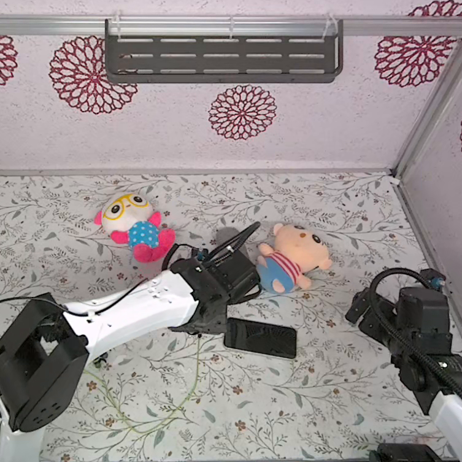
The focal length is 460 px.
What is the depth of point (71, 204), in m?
1.172
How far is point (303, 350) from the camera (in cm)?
92.1
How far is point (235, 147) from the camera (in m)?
1.236
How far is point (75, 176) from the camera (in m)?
1.238
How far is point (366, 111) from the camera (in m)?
1.147
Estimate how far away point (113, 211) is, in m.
1.053
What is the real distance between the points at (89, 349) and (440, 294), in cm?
48.7
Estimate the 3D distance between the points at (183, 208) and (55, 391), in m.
0.734
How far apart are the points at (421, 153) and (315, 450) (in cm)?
80.8
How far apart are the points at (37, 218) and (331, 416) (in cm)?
78.1
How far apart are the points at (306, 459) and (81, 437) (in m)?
0.396
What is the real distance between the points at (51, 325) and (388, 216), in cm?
93.8
